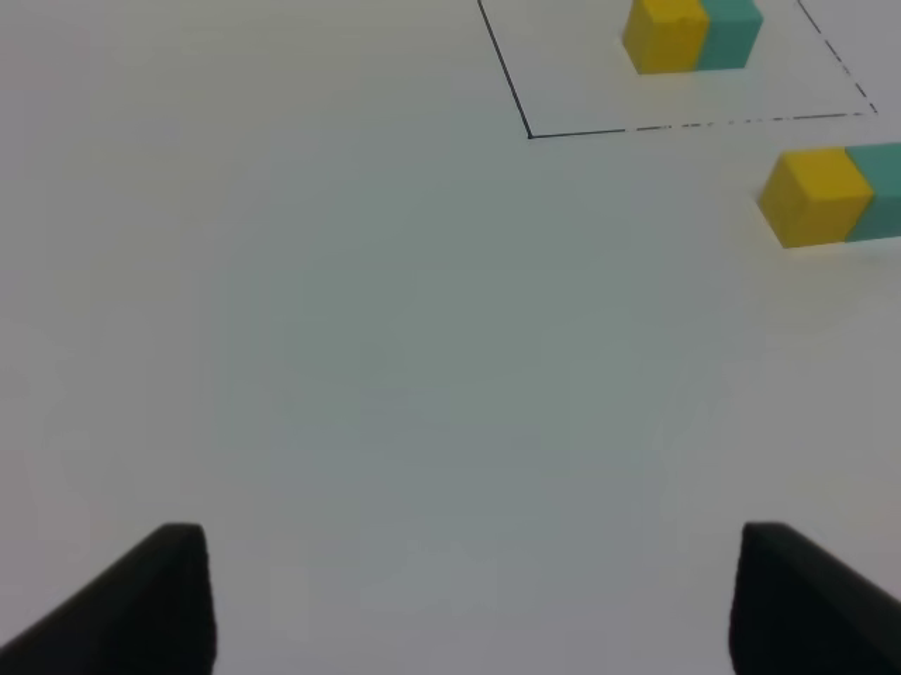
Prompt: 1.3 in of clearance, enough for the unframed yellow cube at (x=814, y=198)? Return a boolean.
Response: False

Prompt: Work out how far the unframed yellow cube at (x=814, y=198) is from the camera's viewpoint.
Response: 45.4 cm

